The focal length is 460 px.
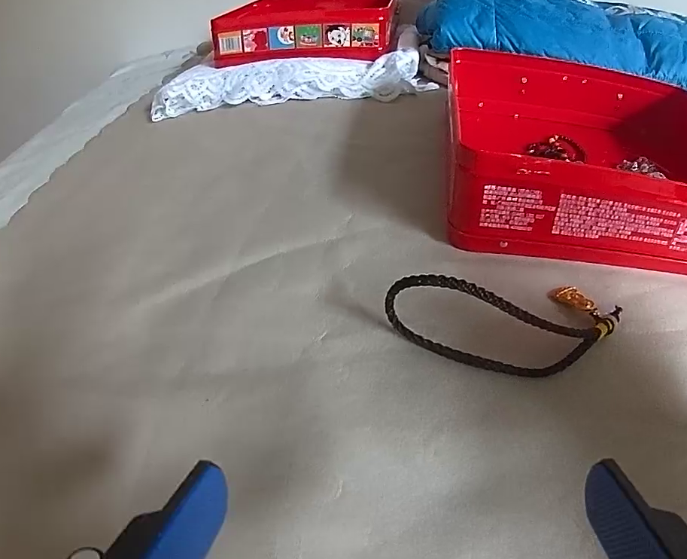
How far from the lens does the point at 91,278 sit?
0.944 ft

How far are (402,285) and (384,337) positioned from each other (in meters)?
0.034

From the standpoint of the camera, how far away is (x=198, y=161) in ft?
1.286

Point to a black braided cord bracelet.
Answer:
[481,329]

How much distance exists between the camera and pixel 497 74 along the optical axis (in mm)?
400

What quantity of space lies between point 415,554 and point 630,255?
219mm

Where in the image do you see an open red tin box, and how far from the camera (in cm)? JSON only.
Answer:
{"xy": [615, 215], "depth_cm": 23.4}

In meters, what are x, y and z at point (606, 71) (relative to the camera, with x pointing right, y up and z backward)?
(0.247, 0.216, -0.370)

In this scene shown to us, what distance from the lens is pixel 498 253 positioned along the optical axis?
0.885 feet

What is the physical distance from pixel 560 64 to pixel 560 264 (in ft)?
0.810

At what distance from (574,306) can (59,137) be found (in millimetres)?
650

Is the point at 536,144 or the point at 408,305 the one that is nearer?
the point at 408,305

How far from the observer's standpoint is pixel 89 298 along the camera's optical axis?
0.273 m

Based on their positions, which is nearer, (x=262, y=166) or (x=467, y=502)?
(x=467, y=502)

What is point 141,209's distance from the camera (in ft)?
1.129

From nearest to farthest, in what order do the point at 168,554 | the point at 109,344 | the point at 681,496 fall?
the point at 168,554, the point at 681,496, the point at 109,344

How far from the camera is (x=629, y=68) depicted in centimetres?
40.6

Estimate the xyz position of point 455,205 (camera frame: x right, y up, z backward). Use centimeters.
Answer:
(6.4, 4.4, -26.3)

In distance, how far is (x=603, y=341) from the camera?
21.3cm
